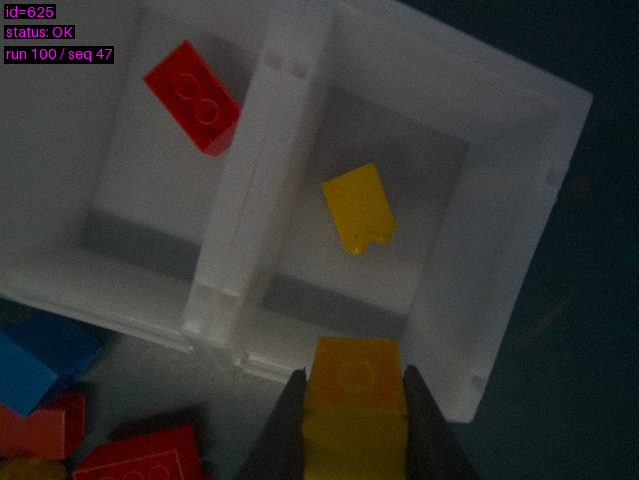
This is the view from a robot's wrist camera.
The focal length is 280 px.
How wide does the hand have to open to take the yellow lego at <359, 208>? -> about 3.2 centimetres
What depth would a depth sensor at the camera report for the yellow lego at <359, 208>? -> about 15.8 centimetres
